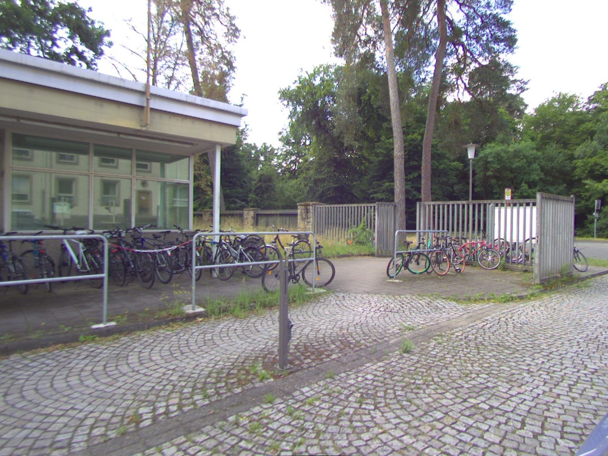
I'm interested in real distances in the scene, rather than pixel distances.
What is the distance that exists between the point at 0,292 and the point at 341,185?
1618 inches

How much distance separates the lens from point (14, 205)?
26.1 ft

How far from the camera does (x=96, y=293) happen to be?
22.0ft

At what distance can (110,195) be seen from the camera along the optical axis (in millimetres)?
12948

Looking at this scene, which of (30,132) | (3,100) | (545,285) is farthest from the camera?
(545,285)

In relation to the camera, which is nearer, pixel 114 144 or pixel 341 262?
pixel 114 144

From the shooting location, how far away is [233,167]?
52.3 metres

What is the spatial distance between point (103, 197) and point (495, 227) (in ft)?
42.5

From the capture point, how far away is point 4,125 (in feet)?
25.2

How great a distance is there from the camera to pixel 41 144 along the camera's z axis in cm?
817

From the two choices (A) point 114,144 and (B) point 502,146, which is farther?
(B) point 502,146

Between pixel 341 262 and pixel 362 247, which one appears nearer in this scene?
pixel 341 262

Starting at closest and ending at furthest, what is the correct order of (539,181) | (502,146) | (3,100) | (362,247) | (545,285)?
(3,100)
(545,285)
(362,247)
(502,146)
(539,181)

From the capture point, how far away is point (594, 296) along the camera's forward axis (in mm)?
7975

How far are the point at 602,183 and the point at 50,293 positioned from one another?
1981 inches

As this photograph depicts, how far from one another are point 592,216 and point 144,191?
159ft

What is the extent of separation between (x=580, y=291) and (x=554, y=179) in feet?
155

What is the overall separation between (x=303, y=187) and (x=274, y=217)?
93.9 feet

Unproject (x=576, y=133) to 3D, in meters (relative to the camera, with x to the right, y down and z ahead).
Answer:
(35.64, -11.94, 47.74)

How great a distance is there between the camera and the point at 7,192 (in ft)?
25.8

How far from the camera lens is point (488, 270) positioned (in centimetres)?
1112

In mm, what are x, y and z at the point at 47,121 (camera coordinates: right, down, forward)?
(-4624, -1856, 6993)

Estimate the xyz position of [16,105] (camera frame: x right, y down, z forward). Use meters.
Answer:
(-4.61, -1.90, 6.24)
